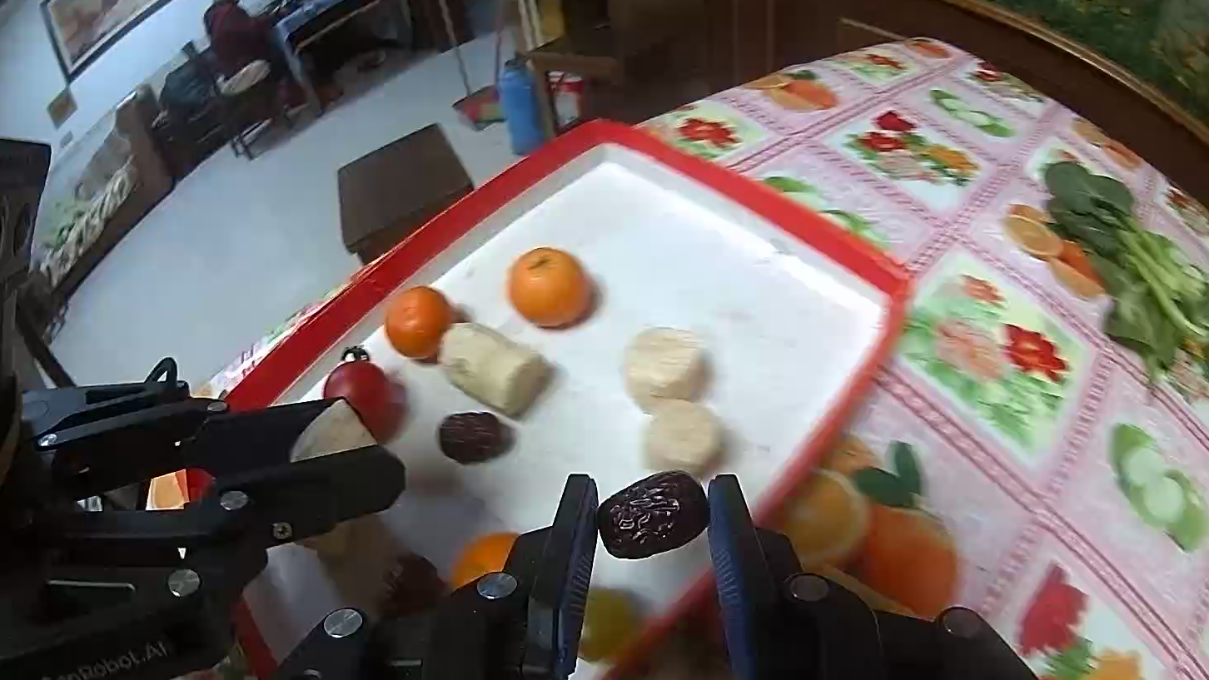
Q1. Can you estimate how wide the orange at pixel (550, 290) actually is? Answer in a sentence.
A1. I'd estimate 34 mm.

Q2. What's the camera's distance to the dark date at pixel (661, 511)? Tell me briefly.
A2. Close to 114 mm.

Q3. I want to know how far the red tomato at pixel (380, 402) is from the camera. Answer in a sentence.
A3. It's roughly 193 mm from the lens.

